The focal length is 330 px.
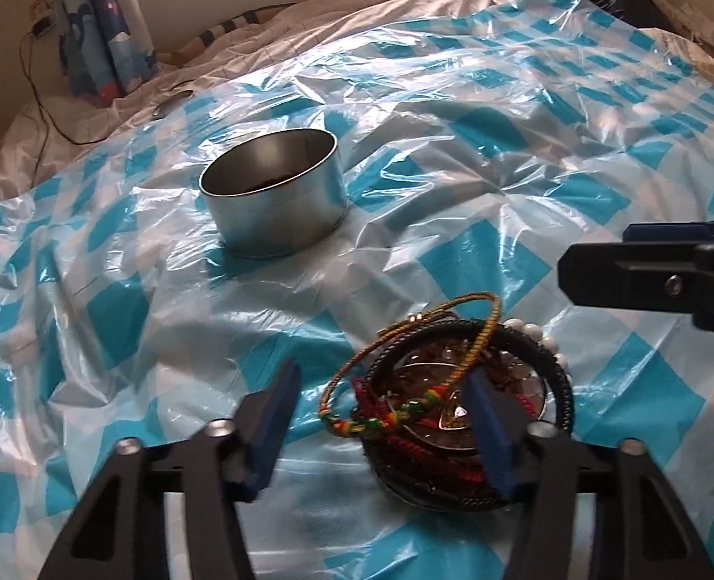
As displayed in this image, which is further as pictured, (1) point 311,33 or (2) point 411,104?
(1) point 311,33

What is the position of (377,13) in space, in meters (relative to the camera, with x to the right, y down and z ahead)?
(0.035, -0.634, 0.567)

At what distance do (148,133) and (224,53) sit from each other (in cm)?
34.7

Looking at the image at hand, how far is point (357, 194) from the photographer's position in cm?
23.3

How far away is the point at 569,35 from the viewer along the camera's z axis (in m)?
0.46

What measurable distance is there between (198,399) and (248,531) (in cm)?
7.5

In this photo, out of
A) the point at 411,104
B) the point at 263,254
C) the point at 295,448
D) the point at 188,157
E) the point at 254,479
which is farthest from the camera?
the point at 188,157

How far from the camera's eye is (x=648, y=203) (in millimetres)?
163

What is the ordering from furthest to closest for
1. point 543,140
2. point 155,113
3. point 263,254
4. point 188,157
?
point 155,113
point 188,157
point 543,140
point 263,254

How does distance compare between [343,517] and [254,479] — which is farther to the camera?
[343,517]

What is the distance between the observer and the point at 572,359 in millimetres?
125

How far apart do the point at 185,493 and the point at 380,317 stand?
4.92 inches

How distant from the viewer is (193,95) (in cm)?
52.1

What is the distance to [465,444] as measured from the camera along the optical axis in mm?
103

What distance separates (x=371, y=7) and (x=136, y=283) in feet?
2.60

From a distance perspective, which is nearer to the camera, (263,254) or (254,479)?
(254,479)

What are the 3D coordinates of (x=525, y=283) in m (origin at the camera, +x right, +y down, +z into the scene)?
(0.088, -0.003, 0.158)

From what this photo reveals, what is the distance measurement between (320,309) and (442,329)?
6.8 cm

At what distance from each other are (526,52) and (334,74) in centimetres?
30.2

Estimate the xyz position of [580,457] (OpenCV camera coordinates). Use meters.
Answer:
(0.054, 0.042, 0.060)

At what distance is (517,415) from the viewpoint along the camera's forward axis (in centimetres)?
8.0

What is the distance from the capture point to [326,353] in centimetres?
15.6

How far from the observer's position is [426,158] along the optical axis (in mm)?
233
